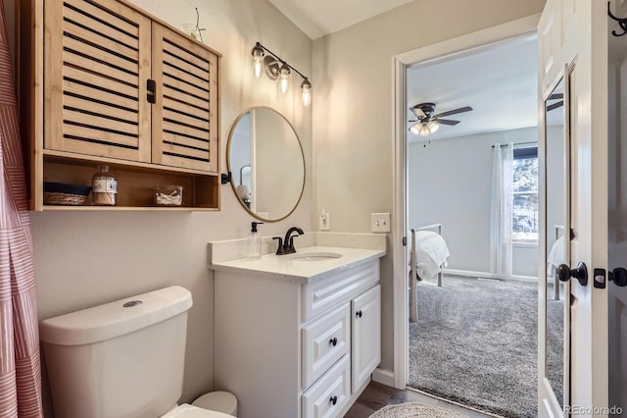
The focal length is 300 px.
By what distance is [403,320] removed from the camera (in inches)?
76.0

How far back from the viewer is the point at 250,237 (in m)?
1.69

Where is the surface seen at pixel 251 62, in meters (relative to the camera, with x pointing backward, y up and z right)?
(-1.77, 0.87, -0.37)

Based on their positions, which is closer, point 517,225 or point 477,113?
point 477,113

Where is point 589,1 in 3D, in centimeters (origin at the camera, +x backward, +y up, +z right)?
(-83, 58, 77)

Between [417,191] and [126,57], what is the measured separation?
524cm

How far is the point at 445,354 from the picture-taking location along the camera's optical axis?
90.7 inches

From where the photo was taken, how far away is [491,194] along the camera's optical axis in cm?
482

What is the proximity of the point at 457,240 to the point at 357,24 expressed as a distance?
422 cm

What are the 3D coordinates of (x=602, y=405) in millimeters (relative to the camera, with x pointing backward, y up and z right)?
(-813, -537, 791)

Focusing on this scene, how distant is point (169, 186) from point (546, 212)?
171 centimetres

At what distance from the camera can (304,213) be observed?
2213 millimetres

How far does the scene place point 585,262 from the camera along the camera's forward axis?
88cm

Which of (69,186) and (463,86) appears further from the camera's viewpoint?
(463,86)

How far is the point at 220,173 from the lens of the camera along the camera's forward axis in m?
1.40

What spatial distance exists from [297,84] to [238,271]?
1.42 metres

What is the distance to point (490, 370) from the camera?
2080mm

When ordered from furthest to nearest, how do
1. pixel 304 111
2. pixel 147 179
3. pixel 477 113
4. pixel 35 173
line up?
pixel 477 113 → pixel 304 111 → pixel 147 179 → pixel 35 173

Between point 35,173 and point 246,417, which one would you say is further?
point 246,417

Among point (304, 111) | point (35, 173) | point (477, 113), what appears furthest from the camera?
point (477, 113)

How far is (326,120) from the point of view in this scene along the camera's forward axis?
7.41 ft

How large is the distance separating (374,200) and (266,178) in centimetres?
74

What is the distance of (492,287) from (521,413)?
2947 mm
